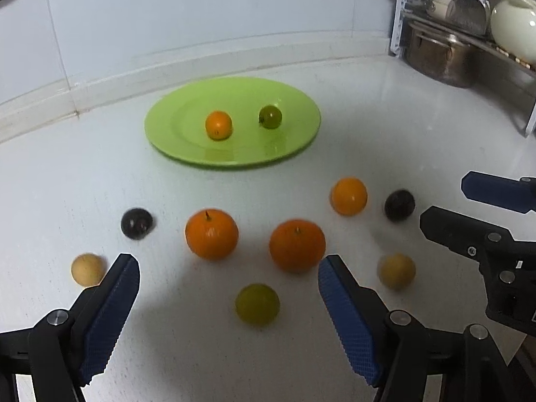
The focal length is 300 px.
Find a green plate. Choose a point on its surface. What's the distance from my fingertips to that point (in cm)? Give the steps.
Where the fingertips would meet: pixel (228, 258), depth ≈ 13.1 cm
Green plate: pixel (174, 124), depth ≈ 36.3 cm
Forward = object depth − fingertip depth = 36.3 − 13.1 = 23.2 cm
Right of the fingertips ≈ -6.8 cm
Down from the fingertips ≈ -10.5 cm
Total distance = √(forward² + right² + down²) = √(23.2² + (-6.8)² + (-10.5)²) = 26.4 cm
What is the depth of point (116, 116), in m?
0.42
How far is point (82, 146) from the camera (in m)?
0.36
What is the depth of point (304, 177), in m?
0.29
